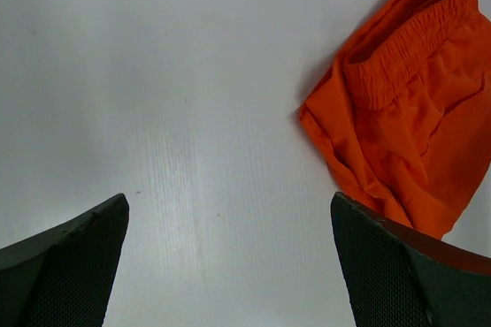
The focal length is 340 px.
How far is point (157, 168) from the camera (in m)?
0.249
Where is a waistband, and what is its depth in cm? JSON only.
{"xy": [379, 67], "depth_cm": 30.6}
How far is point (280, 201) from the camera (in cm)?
30.9
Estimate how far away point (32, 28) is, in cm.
20.1
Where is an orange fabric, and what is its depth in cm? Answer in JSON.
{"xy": [404, 117], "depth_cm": 33.2}
